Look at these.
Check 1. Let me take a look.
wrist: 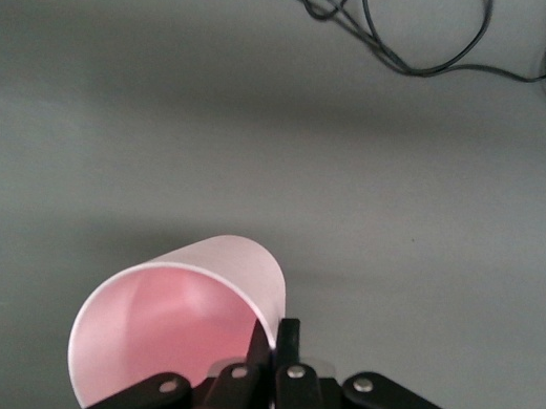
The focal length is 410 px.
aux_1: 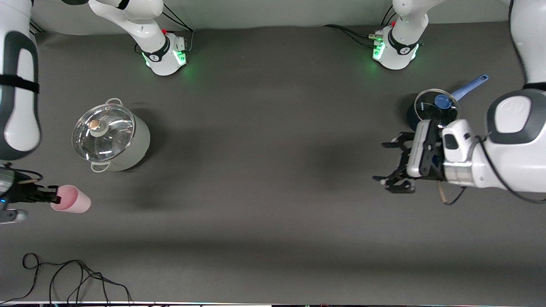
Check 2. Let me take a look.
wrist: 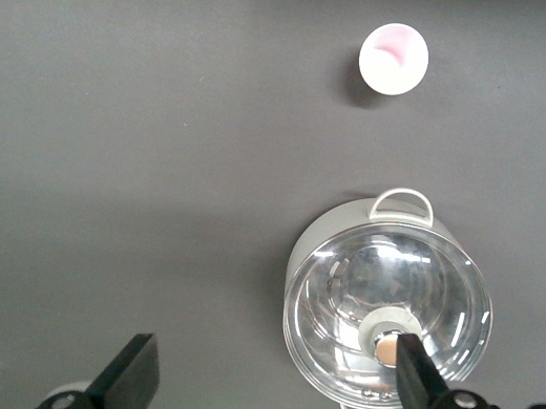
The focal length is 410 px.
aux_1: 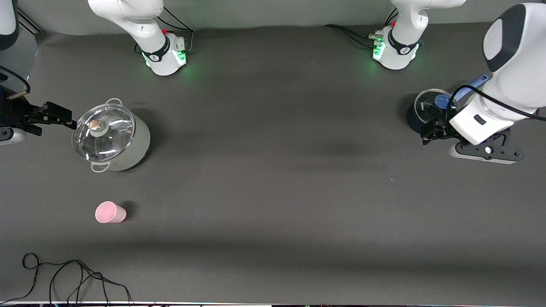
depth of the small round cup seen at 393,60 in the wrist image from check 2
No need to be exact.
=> Approx. 521 millimeters
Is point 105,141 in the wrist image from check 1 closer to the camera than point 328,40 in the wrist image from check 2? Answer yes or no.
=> Yes
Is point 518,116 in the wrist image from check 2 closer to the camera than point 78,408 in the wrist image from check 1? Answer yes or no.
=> No
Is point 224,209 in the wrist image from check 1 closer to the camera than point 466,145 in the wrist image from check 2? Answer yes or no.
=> Yes
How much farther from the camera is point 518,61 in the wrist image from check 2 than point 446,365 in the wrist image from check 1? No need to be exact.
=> 89 millimeters
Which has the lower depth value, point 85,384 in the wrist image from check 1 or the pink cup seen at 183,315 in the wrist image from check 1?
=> Point 85,384 in the wrist image from check 1
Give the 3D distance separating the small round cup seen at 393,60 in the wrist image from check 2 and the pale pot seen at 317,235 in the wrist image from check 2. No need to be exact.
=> Approx. 250 millimeters
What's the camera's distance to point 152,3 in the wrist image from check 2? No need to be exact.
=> Approx. 535 millimeters
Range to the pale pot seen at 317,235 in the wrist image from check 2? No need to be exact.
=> Approx. 493 millimeters
